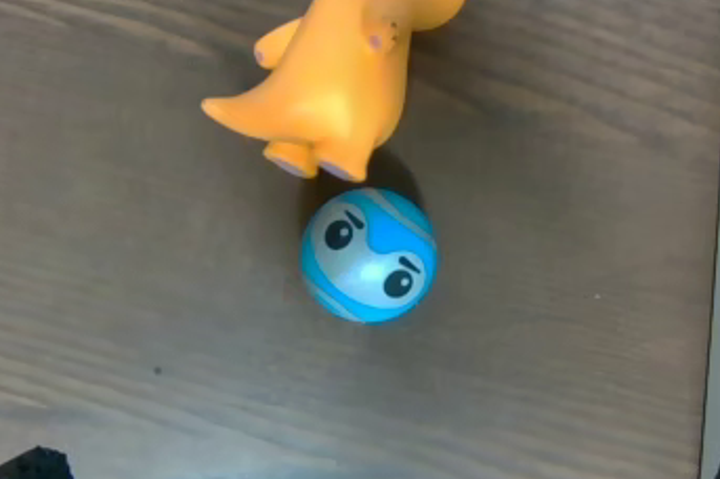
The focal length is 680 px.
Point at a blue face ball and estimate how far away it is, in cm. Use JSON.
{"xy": [370, 248], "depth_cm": 27.1}
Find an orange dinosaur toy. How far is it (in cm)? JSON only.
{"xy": [324, 108], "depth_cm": 28.2}
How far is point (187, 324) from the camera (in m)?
0.319
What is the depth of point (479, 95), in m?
0.351
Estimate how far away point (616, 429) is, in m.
0.330
